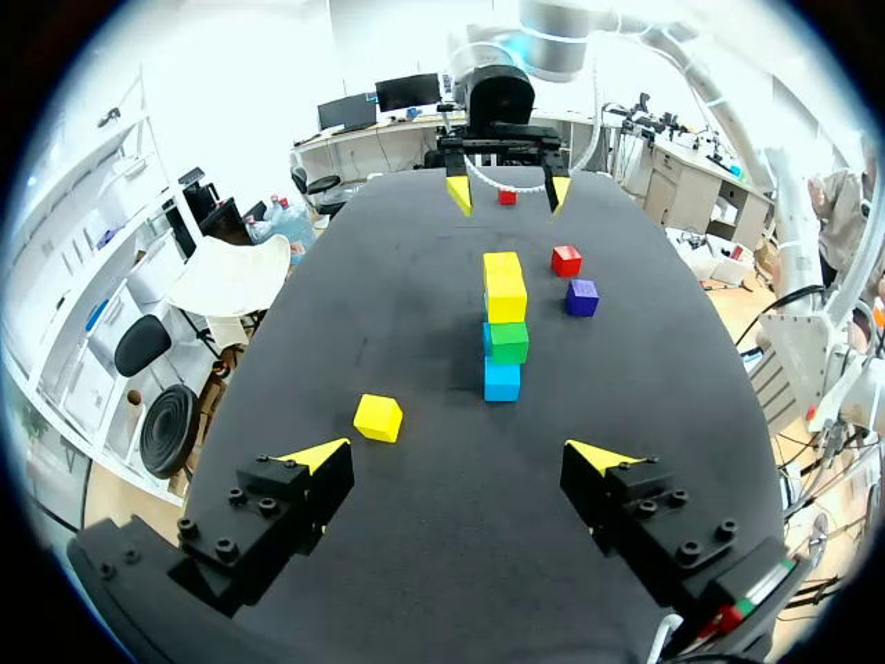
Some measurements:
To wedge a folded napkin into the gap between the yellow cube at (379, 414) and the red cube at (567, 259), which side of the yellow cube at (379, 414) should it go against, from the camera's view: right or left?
right
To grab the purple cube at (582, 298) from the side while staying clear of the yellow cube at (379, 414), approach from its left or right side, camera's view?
right
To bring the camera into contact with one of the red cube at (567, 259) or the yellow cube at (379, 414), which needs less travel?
the yellow cube
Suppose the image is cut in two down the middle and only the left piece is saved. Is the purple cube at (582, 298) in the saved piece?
no
